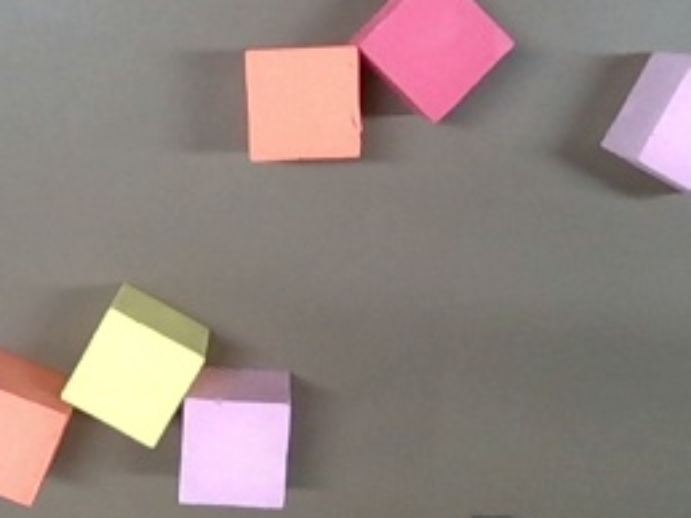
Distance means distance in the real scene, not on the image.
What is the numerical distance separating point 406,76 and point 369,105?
0.064m

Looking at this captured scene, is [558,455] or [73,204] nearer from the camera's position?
[73,204]

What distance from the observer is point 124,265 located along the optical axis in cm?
61.9

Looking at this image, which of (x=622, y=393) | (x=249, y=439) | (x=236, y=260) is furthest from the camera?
(x=622, y=393)

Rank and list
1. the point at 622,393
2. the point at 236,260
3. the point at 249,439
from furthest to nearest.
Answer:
the point at 622,393
the point at 236,260
the point at 249,439

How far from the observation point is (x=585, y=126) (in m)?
0.628

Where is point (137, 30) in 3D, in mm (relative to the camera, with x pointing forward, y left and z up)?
(590, 122, 134)

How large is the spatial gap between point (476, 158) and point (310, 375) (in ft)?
0.542

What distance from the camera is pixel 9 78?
23.17 inches

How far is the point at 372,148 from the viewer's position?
2.029ft

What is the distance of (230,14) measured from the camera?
0.593 metres

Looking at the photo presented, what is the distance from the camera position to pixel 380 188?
62.4cm

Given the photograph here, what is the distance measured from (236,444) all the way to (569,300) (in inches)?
8.70

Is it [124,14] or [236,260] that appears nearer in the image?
[124,14]

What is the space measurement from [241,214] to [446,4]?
0.573 ft

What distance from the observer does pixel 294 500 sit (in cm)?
66.1

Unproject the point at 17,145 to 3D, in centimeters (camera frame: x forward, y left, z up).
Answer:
(59.7, 19.6, 6.7)

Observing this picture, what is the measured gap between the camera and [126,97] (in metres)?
0.598

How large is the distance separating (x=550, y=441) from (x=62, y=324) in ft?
1.017

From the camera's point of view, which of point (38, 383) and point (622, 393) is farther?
point (622, 393)

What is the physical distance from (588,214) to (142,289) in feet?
0.892

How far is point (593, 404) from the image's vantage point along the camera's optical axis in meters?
0.665

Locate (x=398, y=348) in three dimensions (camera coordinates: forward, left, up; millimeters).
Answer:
(646, -31, -54)
